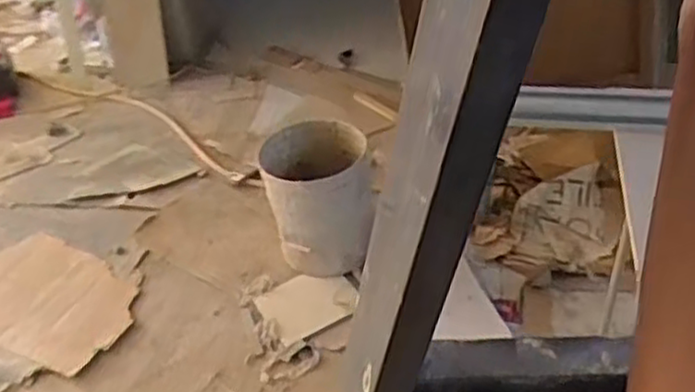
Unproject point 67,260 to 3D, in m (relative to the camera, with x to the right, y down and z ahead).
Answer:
(-0.765, 0.175, 1.994)

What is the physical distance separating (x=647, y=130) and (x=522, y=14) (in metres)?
1.096

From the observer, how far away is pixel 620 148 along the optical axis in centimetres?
121.8

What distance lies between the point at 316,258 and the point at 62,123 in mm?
1192

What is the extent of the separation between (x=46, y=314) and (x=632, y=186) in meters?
1.454

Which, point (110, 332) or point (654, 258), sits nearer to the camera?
point (654, 258)

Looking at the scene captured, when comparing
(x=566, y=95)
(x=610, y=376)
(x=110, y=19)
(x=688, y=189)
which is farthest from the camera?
(x=110, y=19)

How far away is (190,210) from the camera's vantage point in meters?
2.097

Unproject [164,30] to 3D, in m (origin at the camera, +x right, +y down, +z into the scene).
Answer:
(-0.662, -0.599, 2.639)

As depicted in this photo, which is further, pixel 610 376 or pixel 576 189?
pixel 576 189

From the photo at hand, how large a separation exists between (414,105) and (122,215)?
7.007ft

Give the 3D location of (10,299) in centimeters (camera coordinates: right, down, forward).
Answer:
(-88.7, 27.1, 192.5)

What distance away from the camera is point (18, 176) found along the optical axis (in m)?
2.294

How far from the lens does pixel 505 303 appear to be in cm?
189.2

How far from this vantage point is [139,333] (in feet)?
6.279

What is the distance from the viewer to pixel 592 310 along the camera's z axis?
187.0 centimetres

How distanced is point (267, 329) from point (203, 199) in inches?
20.86

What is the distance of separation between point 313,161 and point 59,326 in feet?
2.607

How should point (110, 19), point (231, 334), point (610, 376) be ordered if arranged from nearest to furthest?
point (610, 376) → point (231, 334) → point (110, 19)

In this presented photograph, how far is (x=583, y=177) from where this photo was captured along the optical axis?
2106 mm

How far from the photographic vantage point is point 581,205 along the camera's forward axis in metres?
2.087

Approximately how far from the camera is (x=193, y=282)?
199.4cm

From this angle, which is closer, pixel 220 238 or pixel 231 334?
pixel 231 334
